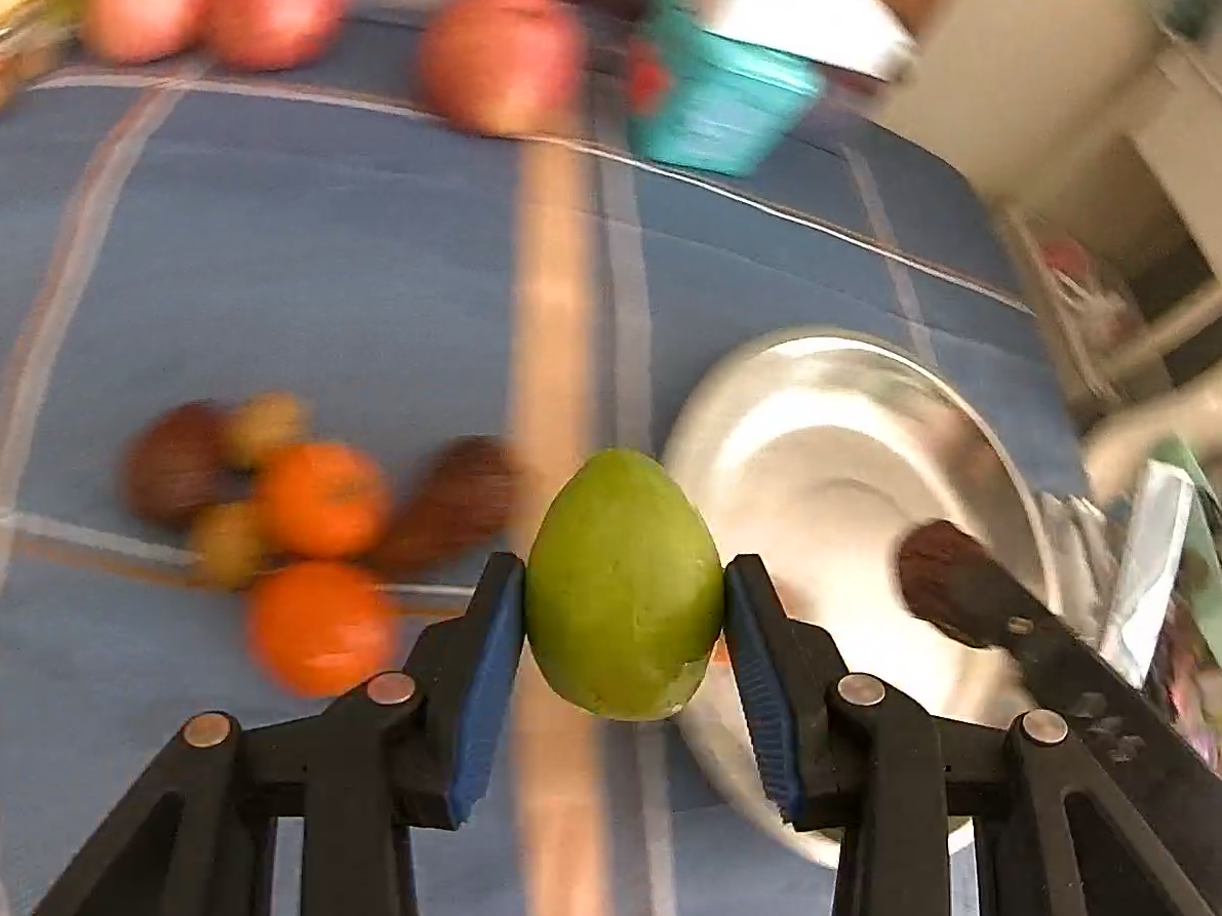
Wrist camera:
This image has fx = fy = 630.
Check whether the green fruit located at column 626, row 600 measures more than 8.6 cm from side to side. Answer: No
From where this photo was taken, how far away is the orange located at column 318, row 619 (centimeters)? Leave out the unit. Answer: 14.2
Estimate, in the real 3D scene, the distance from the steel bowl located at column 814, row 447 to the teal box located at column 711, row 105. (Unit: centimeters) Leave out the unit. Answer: 17.3
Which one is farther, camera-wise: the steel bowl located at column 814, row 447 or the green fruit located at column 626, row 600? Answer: steel bowl
